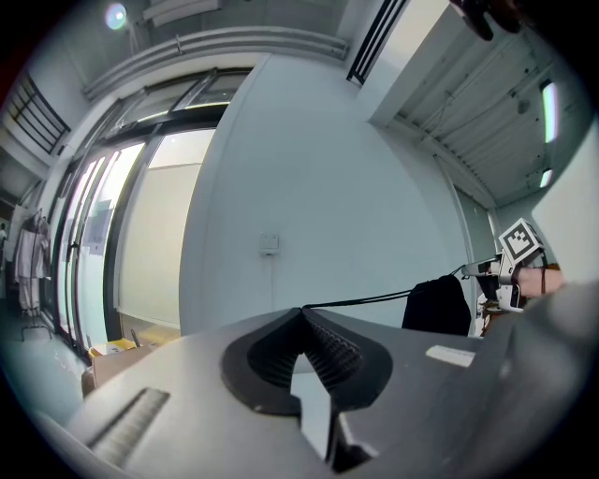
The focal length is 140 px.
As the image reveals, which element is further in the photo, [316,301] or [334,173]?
[334,173]

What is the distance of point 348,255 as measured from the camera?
0.645 metres

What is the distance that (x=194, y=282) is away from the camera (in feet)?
1.560

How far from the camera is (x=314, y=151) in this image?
765 millimetres

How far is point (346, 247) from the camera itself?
0.653 metres

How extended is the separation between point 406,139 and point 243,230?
71.33 inches

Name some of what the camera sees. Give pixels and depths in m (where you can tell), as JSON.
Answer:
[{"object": "black drawstring bag", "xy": [438, 304]}, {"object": "small switch plate", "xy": [270, 246], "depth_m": 0.561}]

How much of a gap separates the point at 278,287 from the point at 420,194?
125.3cm

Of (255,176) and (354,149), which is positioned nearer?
(255,176)

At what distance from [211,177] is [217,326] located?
0.672 meters

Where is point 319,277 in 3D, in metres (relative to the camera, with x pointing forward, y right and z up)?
(0.594, 0.088, -0.171)

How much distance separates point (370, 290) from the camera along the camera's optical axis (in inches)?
24.50

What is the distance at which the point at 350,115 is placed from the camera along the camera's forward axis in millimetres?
979

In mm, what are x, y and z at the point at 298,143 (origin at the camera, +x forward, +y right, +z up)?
(757, -8, 571)

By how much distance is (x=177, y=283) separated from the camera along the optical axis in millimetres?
716

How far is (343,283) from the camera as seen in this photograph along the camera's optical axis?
0.606 metres

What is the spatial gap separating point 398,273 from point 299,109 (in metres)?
1.318

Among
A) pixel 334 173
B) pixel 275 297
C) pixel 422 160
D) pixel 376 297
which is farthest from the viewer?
pixel 422 160
